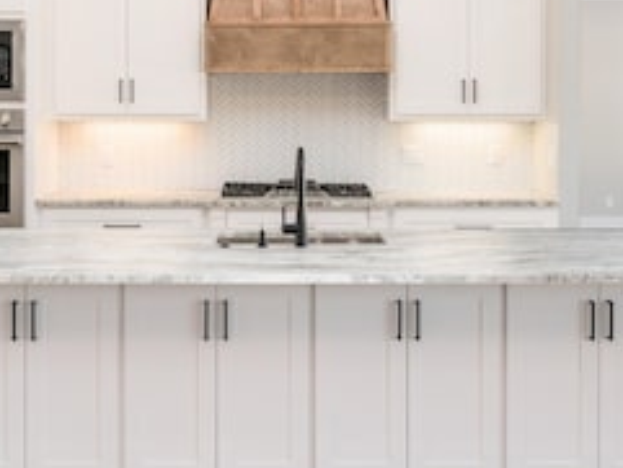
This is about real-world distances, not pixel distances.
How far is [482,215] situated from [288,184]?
114cm

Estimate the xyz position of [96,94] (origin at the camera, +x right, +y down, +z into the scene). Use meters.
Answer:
(-1.18, -0.77, 7.01)

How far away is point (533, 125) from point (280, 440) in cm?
375

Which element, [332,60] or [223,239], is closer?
[223,239]

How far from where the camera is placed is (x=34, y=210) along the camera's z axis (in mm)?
6905

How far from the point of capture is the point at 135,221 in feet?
22.4

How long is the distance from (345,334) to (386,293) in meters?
0.19

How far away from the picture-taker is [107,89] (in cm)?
700

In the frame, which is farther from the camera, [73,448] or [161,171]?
[161,171]

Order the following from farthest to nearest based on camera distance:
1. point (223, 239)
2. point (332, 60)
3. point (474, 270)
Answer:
point (332, 60) → point (223, 239) → point (474, 270)

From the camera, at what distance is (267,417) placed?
4096 mm

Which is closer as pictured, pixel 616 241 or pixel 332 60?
pixel 616 241

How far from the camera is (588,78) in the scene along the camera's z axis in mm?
14424

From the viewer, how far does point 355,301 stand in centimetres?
408

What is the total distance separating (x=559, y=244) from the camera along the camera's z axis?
4.51 m

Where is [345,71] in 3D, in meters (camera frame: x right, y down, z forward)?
(0.18, -0.87, 6.83)

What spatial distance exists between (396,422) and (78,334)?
3.48 feet

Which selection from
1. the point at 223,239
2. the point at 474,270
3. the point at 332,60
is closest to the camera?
the point at 474,270

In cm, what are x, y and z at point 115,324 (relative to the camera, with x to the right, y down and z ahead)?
(-63, 29, 407)

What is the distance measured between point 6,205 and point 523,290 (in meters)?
3.64

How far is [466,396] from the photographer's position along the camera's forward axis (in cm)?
411

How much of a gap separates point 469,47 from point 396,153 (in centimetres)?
79

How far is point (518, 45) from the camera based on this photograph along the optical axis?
6.98 meters
